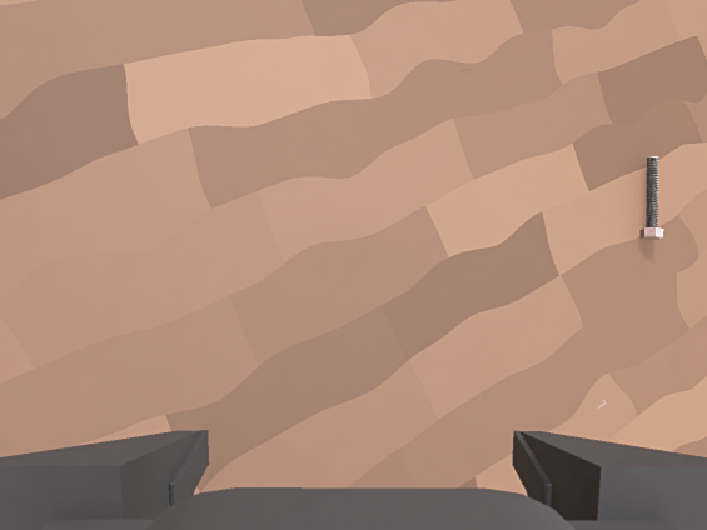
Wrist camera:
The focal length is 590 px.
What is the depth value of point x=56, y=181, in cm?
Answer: Approximately 16.2 cm.
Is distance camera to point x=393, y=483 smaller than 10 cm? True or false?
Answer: False.
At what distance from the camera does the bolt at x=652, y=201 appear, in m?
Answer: About 0.248 m from the camera.
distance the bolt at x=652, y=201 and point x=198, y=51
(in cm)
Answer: Approximately 19.1 cm.
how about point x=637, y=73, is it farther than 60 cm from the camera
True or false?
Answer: False.
